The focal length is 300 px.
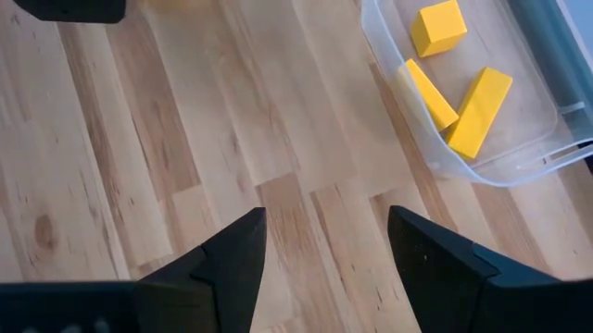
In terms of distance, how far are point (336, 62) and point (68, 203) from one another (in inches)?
11.08

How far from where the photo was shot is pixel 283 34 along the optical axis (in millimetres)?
284

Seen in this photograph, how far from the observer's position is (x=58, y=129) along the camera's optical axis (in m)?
0.284

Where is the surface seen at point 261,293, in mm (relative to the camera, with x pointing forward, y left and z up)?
(262, 35, -110)

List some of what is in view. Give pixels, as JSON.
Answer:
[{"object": "clear plastic tray", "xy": [519, 162]}]

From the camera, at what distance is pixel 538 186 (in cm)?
26.0

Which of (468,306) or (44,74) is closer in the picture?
(468,306)

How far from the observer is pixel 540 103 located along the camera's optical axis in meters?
0.265

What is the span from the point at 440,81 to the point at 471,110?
4.1 centimetres

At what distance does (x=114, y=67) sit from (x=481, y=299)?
0.338 m

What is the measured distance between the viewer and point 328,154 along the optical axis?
0.271 metres

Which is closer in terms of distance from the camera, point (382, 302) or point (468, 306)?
point (468, 306)

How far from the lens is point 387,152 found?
0.269 meters

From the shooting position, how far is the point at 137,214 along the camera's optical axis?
273mm

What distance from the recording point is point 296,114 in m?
0.276

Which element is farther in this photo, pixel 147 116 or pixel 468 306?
pixel 147 116

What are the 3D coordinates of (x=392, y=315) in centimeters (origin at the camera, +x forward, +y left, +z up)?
(25.6, -7.7, -12.7)

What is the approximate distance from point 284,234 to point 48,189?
0.226 metres
